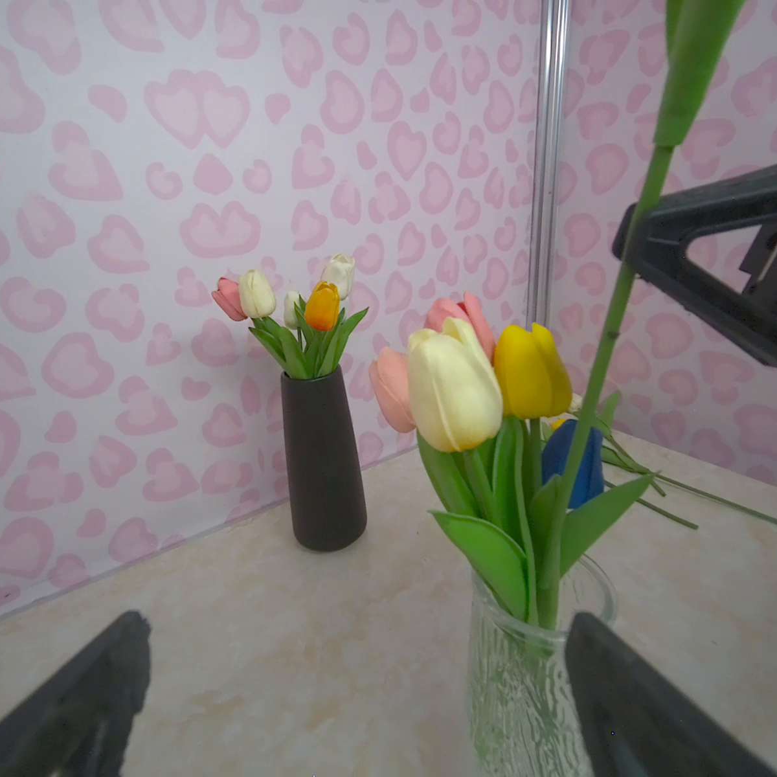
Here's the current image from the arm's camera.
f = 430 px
Which would survive longer if the image were gradually cropped from the left: the black vase or the green leaf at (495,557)? Answer: The green leaf.
Counting everything to the gripper's left as seen by the camera, is the green leaf one of the things counted? Answer: No.
Were both items moved onto the same ray from the camera without changing their distances, which would be the occluder, the black vase or the green leaf? Answer: The green leaf.
